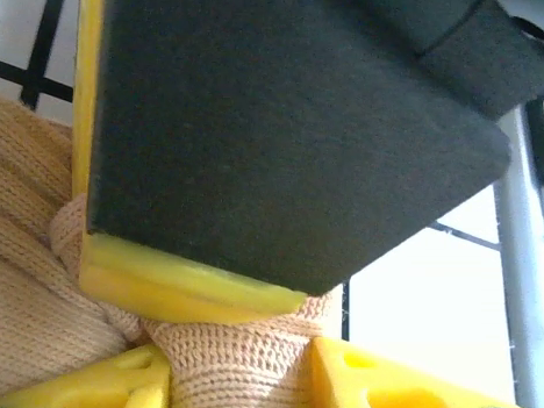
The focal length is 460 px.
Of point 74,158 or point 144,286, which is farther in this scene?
point 74,158

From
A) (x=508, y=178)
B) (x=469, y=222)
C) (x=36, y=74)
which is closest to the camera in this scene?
(x=36, y=74)

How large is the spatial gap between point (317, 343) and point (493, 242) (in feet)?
0.50

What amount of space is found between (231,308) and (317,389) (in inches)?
1.06

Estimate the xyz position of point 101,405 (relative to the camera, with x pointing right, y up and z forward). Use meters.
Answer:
(-0.027, -0.032, 0.070)

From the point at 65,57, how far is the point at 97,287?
0.216ft

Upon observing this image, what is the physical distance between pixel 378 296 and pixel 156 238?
116 mm

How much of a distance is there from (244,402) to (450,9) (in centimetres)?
6.3

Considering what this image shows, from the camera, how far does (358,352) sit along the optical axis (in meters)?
0.09

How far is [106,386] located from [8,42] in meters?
0.08

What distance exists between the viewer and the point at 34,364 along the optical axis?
7.7 cm

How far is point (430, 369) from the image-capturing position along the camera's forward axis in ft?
0.54

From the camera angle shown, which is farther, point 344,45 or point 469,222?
point 469,222

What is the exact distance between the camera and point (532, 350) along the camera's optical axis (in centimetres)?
20.8

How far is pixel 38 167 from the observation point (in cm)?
8.6

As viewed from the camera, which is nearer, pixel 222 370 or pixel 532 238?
pixel 222 370

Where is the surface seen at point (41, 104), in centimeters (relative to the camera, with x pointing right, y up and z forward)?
(-5.2, 2.2, 9.8)

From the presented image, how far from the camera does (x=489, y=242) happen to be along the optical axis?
21.0cm

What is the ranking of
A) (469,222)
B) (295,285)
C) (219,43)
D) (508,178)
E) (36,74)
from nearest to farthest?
(219,43) → (295,285) → (36,74) → (469,222) → (508,178)

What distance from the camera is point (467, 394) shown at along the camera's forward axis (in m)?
0.07

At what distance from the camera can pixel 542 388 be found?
8.01 inches

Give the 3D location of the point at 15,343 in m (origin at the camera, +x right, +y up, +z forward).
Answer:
(-0.044, -0.024, 0.076)

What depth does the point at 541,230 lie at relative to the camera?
242 millimetres
